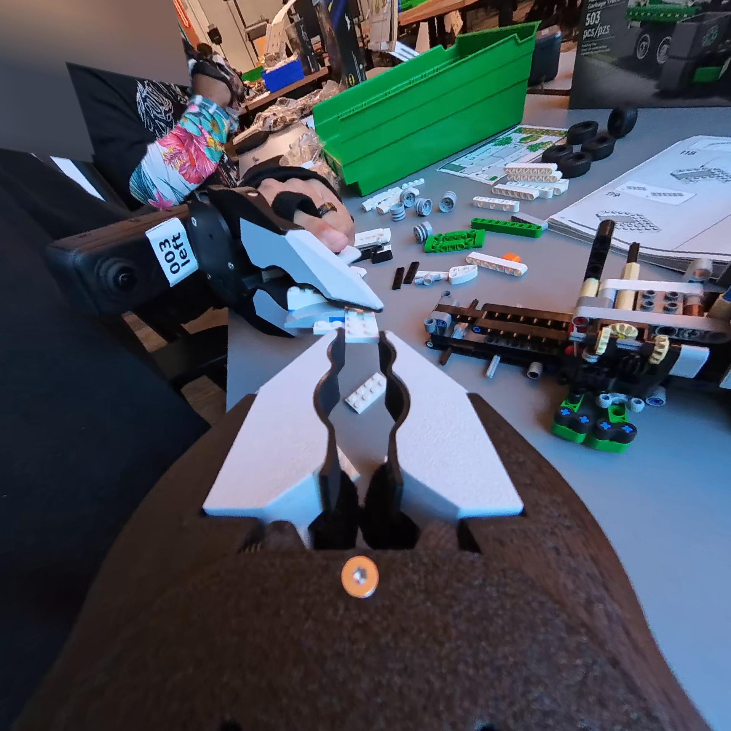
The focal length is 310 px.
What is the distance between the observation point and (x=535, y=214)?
303mm

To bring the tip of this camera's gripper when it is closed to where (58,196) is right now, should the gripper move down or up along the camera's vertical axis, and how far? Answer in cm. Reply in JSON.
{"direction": "up", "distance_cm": 14.8}

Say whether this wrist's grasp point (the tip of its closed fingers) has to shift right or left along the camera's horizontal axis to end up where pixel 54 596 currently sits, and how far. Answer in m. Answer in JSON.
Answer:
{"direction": "left", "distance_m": 0.168}

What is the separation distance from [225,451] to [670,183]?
39.3 cm

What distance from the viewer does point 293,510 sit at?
67 millimetres

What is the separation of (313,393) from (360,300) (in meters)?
0.078

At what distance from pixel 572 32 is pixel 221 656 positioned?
209.46 inches

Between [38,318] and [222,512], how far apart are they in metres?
0.258

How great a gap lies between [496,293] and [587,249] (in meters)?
0.081

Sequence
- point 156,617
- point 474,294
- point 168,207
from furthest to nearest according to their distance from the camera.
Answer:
point 168,207 > point 474,294 > point 156,617

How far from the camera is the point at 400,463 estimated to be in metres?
0.073

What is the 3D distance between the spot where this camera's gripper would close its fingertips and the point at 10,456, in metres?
0.214

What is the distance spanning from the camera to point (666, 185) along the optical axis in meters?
0.264

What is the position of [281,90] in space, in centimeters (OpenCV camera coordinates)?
(-58.4, -192.3, 214.4)

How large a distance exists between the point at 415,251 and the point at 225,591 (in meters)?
0.330

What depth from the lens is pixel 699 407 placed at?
15.4cm

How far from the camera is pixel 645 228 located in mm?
239

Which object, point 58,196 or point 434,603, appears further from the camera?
point 58,196

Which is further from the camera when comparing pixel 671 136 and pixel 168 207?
pixel 168 207

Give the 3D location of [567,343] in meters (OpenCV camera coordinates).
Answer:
(0.119, -0.013, 0.181)

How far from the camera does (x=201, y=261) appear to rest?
0.228 m

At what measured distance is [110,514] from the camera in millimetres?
206

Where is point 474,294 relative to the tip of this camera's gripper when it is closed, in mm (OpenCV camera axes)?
(93, -44, 105)

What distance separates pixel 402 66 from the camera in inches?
20.61

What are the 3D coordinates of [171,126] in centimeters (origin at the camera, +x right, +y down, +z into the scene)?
(-51.9, -64.0, 82.3)

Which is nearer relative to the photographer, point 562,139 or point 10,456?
point 10,456

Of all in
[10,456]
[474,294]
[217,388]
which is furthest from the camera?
[217,388]
